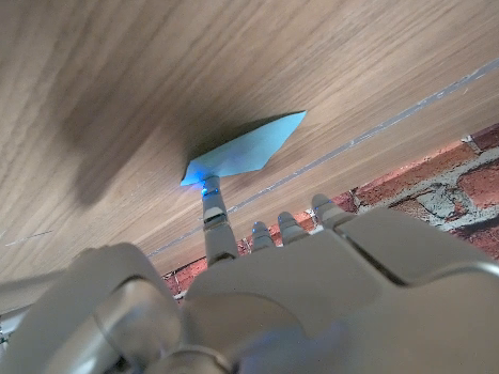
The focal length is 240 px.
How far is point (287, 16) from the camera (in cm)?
9.2
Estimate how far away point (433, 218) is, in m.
0.38
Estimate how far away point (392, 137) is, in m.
0.26
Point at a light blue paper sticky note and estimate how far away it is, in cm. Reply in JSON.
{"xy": [239, 156], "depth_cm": 18.1}
